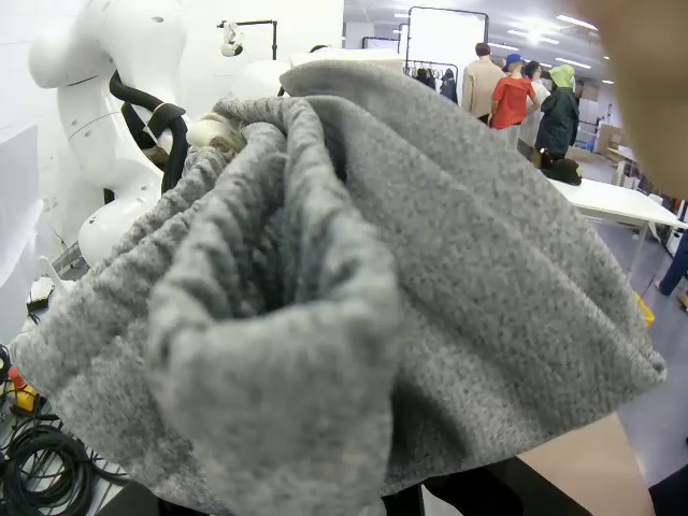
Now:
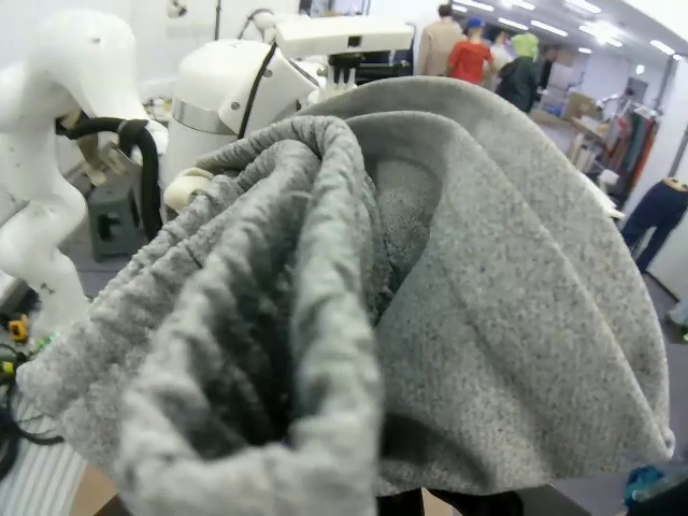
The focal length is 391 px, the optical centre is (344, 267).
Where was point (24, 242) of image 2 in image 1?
[121, 226]
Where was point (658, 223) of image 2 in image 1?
out of view
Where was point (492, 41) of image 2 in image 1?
[531, 76]
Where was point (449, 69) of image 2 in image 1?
[494, 106]
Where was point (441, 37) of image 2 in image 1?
[482, 75]
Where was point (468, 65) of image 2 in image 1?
[512, 100]
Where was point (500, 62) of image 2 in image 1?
[540, 97]
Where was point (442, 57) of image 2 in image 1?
[486, 95]
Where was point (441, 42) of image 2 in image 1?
[483, 80]
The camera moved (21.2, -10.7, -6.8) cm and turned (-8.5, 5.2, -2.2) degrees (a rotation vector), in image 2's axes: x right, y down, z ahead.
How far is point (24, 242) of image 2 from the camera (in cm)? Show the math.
Match in image 1: (121, 226)
Lens distortion: too large to triangulate
Estimated depth ≈ 55.6 cm
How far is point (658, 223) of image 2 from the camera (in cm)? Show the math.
Match in image 1: out of view, so can't triangulate
Estimated depth ≈ 215.0 cm
